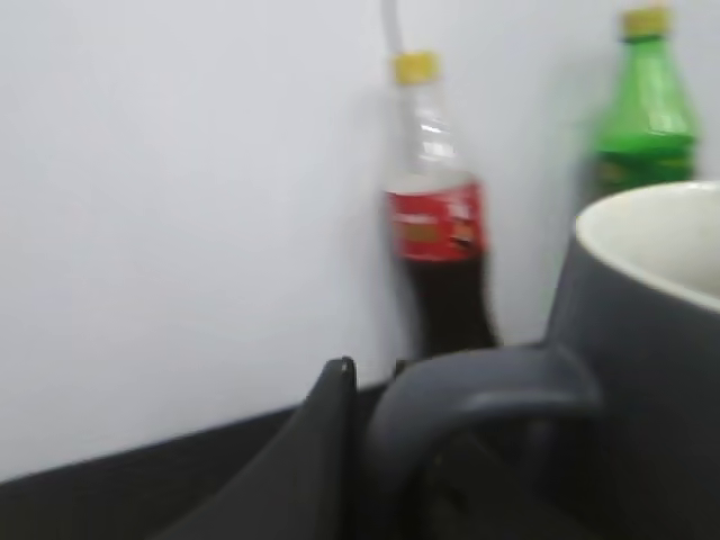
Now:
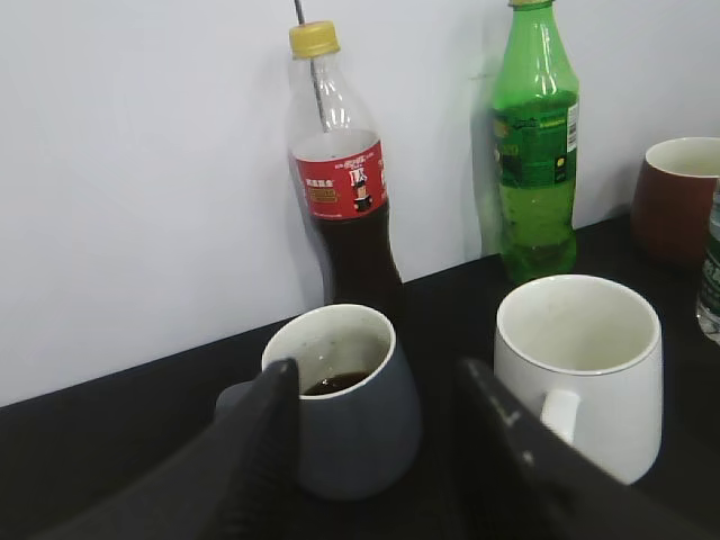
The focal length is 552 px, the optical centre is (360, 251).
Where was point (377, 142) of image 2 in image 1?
[479, 180]
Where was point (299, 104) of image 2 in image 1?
[394, 141]
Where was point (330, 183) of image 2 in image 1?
[429, 219]
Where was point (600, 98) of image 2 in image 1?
[708, 151]
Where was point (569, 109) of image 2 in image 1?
[692, 148]
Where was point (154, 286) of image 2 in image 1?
[225, 335]
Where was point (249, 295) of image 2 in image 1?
[324, 352]
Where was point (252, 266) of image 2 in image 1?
[330, 318]
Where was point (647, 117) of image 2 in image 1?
out of view
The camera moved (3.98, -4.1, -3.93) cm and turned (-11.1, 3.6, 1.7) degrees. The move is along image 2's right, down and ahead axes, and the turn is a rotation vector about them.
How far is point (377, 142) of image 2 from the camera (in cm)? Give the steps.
In image 1: (479, 180)
Lens distortion: small
Without the rotation = (479, 180) rotated by (11.1, -3.6, -1.7) degrees = (444, 65)
Parallax in y = 65 − 142 = -77 px
Pixels from centre = 65 − 251 = -186 px
Depth = (focal length × move down − pixels from centre × move ahead) ÷ parallax = (552 × (-4.1) − (-186) × (-3.93)) ÷ (-77) = (-2263.2 − 730.98) ÷ (-77) = -2994.18 ÷ (-77) = 38.9 cm
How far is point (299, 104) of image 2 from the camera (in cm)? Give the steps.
In image 1: (394, 141)
Lens distortion: small
Without the rotation = (394, 141) rotated by (11.1, -3.6, -1.7) degrees = (355, 24)
Parallax in y = 24 − 104 = -80 px
Pixels from centre = 24 − 251 = -227 px
Depth = (focal length × move down − pixels from centre × move ahead) ÷ parallax = (552 × (-4.1) − (-227) × (-3.93)) ÷ (-80) = (-2263.2 − 892.11) ÷ (-80) = -3155.31 ÷ (-80) = 39.4 cm
